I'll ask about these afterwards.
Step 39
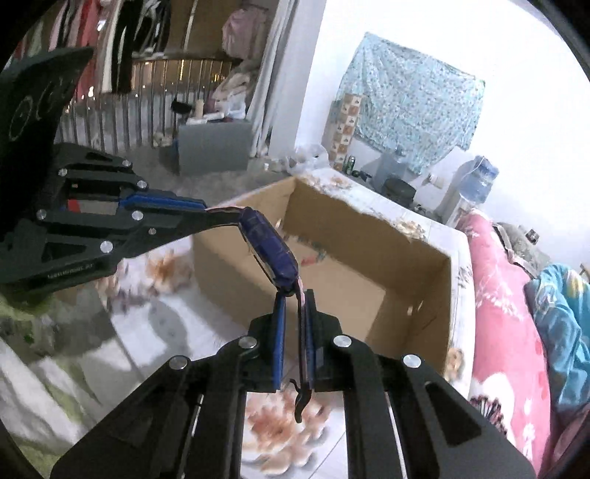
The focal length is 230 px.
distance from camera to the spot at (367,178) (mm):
2102
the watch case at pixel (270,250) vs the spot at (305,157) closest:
watch case at pixel (270,250)
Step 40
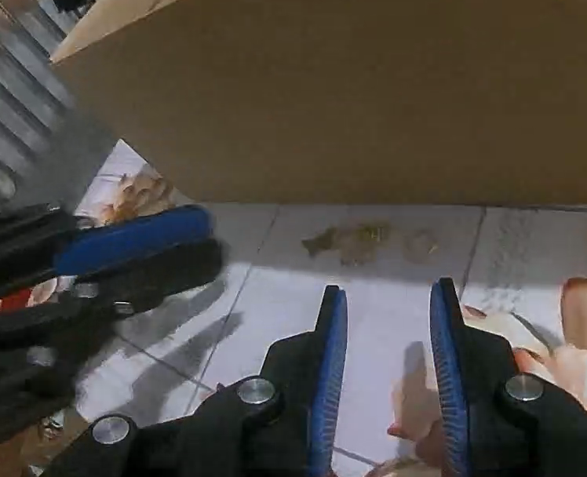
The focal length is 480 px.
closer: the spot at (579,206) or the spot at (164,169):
spot at (579,206)
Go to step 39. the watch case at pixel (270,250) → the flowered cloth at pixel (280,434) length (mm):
208
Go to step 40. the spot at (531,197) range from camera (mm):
147
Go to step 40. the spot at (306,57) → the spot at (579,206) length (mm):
102
